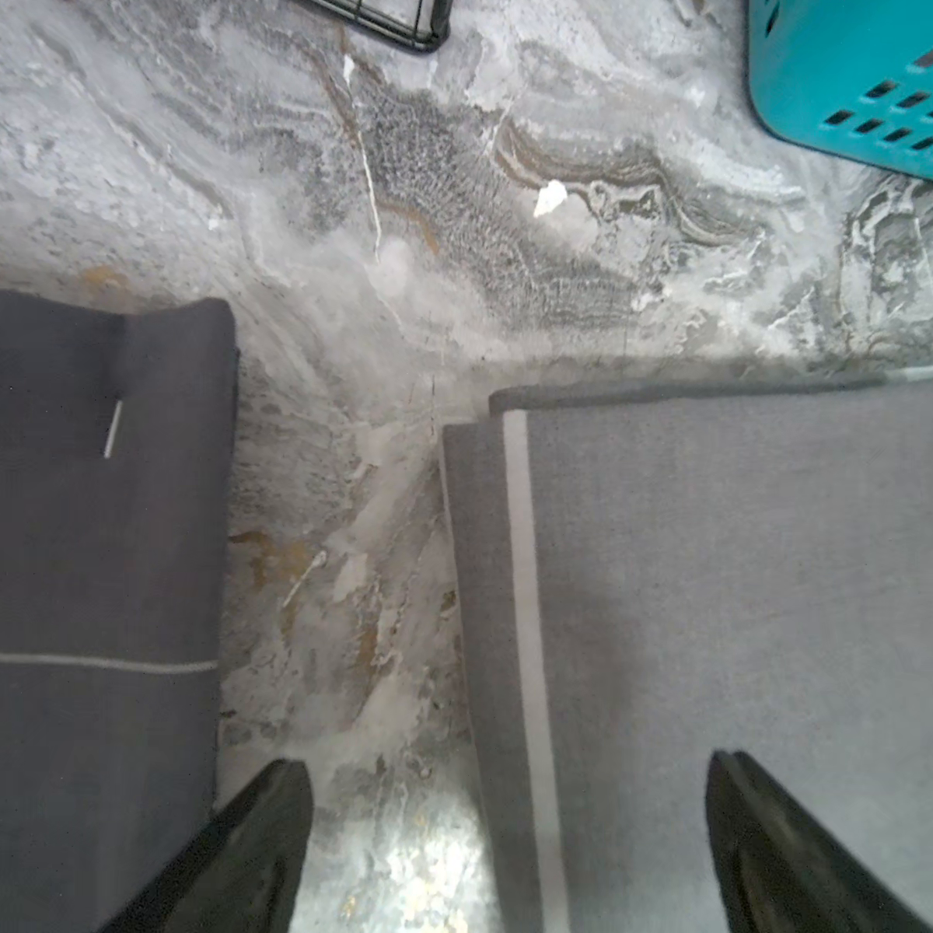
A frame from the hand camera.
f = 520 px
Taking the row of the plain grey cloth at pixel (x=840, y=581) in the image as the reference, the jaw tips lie below it.
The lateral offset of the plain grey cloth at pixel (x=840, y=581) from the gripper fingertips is 83 millimeters to the right.
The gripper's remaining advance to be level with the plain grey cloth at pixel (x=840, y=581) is 44 millimeters.
